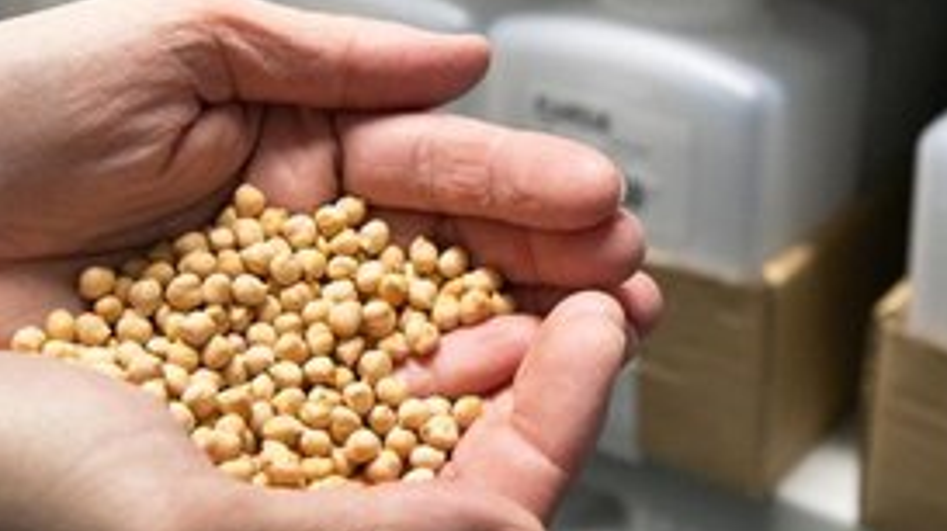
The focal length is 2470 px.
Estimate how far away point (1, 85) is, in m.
0.521
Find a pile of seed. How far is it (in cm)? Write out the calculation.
Location: (286, 341)
Endpoints: (15, 334), (511, 310)
Span in pixels = sqrt((511 - 15)^2 + (334 - 310)^2) = 497 px
True span: about 10.7 cm
Distance from the camera = focal length * true span / span in pixels = 2470 * 10.7 / 497 = 53.2 cm
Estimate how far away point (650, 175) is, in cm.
59.5
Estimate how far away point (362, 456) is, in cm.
50.7
